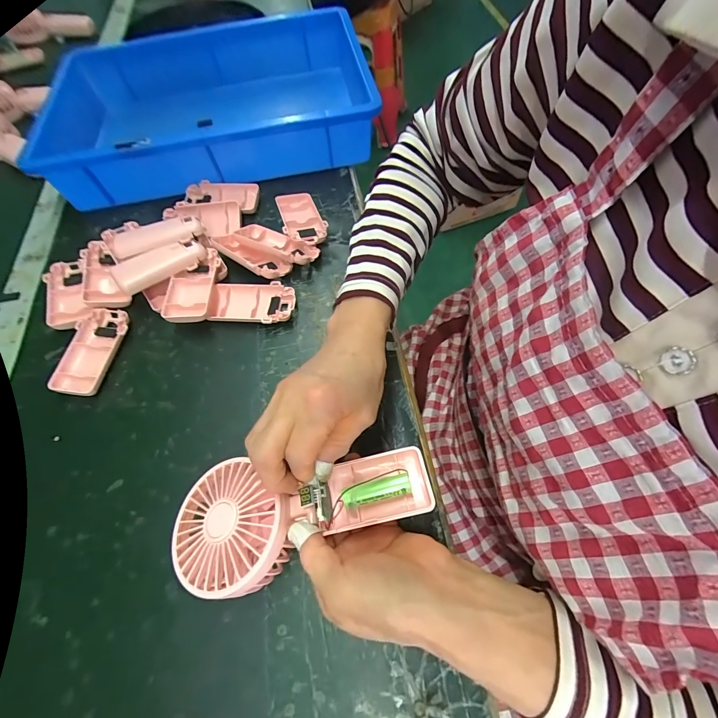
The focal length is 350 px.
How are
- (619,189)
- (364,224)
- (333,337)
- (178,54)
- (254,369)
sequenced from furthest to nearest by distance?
(178,54) > (254,369) > (364,224) > (333,337) > (619,189)

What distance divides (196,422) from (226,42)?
0.625 meters

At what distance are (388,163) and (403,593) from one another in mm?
319

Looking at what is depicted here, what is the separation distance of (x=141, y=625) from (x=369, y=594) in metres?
0.196

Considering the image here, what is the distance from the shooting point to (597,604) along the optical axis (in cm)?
18.0

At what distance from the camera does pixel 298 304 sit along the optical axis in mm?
386

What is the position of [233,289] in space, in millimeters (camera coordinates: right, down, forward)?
(-141, -78, 392)

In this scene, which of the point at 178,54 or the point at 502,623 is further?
the point at 178,54

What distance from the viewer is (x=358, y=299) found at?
10.57 inches

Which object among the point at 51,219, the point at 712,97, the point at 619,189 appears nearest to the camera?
the point at 712,97

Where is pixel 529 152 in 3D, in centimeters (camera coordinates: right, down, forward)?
(11.9, -14.4, 24.4)

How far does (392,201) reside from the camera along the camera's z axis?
0.293 meters

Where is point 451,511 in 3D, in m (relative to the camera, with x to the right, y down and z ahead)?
(0.090, 0.150, 0.343)

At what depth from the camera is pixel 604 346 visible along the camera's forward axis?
164 millimetres

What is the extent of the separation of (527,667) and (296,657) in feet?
0.510

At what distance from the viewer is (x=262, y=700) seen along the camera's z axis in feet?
0.779

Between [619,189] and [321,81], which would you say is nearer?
[619,189]

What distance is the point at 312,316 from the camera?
0.379 m

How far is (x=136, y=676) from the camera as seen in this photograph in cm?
24.5

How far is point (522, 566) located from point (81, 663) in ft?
1.197

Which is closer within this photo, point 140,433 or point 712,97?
point 712,97

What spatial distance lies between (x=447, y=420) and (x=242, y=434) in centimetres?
20.8

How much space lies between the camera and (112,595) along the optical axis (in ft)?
0.882
